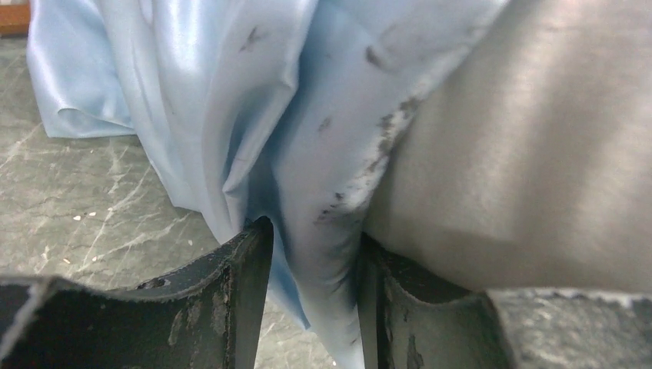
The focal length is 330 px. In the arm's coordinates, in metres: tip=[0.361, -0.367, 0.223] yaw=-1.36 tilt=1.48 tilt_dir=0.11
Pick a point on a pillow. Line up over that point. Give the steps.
Pillow: at (539, 154)
Going straight down, the gripper lands at: (138, 295)
Gap right in the image ≈ -0.013 m (measured parallel to the ground, though from here the point appears right of the landing spot)
Gap up in the image ≈ -0.015 m (measured parallel to the ground, though from here the point appears above the landing spot)
Image right, in the arm's axes = (cos(yaw), sin(yaw)) = (cos(-1.36), sin(-1.36)) = (0.209, -0.978)
Image up, in the arm's axes = (-sin(yaw), cos(yaw)) = (0.978, 0.209)
Move = gap right × image right + gap up × image up = -0.013 × (0.209, -0.978) + (-0.015) × (0.978, 0.209) = (-0.017, 0.010) m
Goal = tip + move = (0.361, -0.367) + (-0.017, 0.010) = (0.344, -0.357) m
Distance to move = √((-0.017)² + 0.010²) = 0.01972 m
Already lined up (within 0.02 m)? 0.01972 < 0.02, so yes
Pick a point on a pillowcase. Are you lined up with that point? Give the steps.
Pillowcase: at (215, 92)
Going straight down, the gripper lands at: (138, 295)
Gap right in the image ≈ -0.062 m (measured parallel to the ground, though from here the point appears right of the landing spot)
Gap up in the image ≈ 0.027 m
Image right, in the arm's axes = (cos(yaw), sin(yaw)) = (cos(-1.36), sin(-1.36)) = (0.209, -0.978)
Image up, in the arm's axes = (-sin(yaw), cos(yaw)) = (0.978, 0.209)
Move = gap right × image right + gap up × image up = -0.062 × (0.209, -0.978) + 0.027 × (0.978, 0.209) = (0.013, 0.066) m
Goal = tip + move = (0.361, -0.367) + (0.013, 0.066) = (0.374, -0.301) m
Distance to move = √(0.013² + 0.066²) = 0.067 m
Lined up (within 0.02 m)? 0.067 ≥ 0.02, so no
